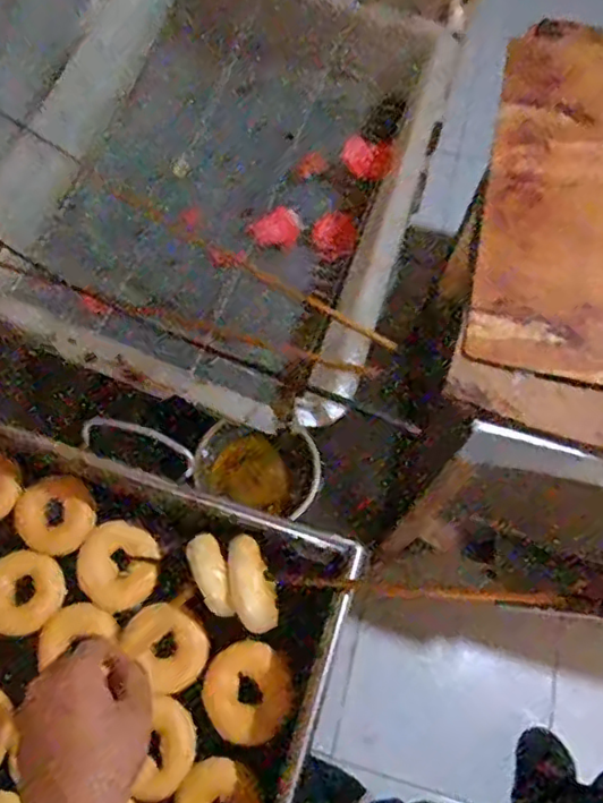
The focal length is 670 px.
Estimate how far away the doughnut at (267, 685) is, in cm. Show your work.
Edge pixels: (247, 639), (247, 747)
True size ~ 11.0 cm
Size in pixels = 747 - 639 = 108 px
Depth = focal length * true size / size in pixels = 670 * 11.0 / 108 = 68.2 cm
